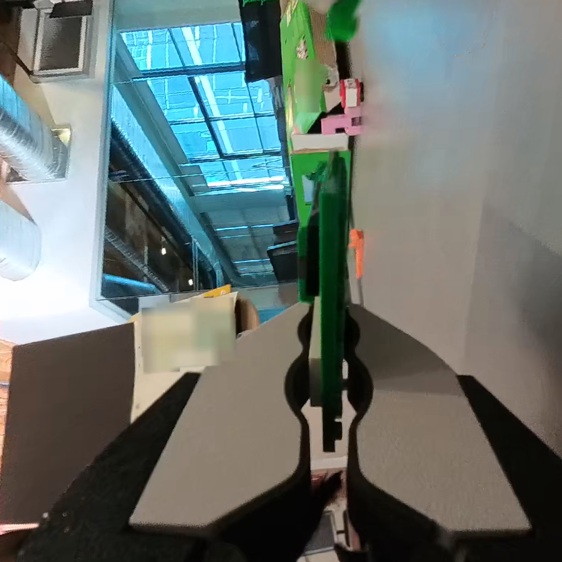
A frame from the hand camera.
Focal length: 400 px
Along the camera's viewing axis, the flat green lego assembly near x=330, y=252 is 7.9 centimetres out.
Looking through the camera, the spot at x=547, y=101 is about 9.3 centimetres away.
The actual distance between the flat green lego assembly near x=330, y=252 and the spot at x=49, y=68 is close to 460.1 centimetres.
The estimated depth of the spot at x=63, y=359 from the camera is 68.3 centimetres.
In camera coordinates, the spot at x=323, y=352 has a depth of 8.7 centimetres.
